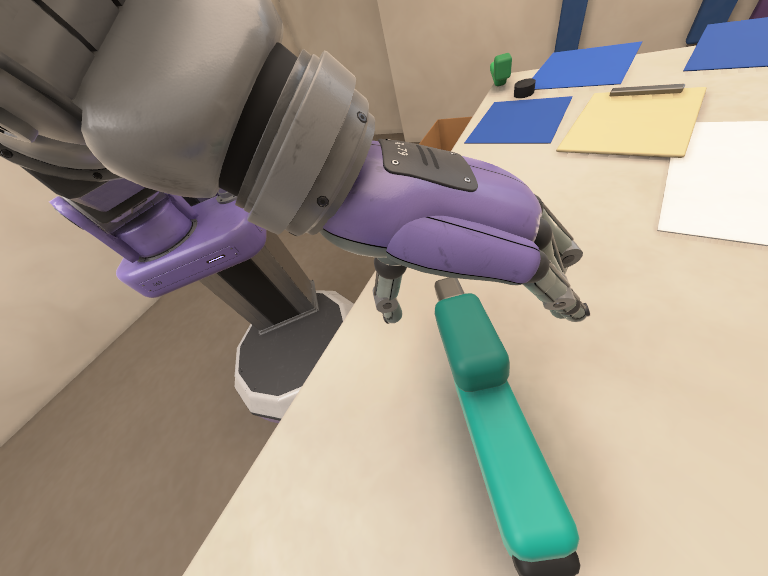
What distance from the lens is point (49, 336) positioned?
5.287 ft

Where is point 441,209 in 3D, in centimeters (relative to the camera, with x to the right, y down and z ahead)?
(2.2, -3.0, 10.5)

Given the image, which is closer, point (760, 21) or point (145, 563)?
point (760, 21)

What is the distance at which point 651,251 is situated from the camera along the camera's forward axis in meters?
0.423

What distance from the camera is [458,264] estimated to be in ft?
0.346

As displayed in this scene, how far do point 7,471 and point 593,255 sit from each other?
2704 mm

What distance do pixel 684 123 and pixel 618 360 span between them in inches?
23.34

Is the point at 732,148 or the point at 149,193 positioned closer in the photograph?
the point at 149,193

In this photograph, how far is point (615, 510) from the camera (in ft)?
0.871

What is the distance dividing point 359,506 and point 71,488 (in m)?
1.838

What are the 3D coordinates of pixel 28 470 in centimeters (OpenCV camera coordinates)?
(-181.7, 93.3, 139.3)

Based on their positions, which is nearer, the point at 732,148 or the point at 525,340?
the point at 525,340

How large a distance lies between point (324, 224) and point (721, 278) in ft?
1.815

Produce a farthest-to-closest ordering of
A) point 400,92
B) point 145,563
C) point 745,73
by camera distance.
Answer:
point 400,92, point 145,563, point 745,73

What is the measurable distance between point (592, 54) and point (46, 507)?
113.44 inches

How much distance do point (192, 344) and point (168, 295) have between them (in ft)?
2.183

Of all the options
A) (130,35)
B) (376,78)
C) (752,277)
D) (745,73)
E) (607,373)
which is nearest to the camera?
(130,35)

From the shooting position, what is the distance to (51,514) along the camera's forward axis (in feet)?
3.981

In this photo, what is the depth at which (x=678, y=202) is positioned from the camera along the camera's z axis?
1.517ft

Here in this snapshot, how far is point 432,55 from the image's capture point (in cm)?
196.5

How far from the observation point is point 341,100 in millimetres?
82

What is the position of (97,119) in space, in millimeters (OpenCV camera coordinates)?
(-69, -41, 66)

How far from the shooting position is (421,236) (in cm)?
10.1
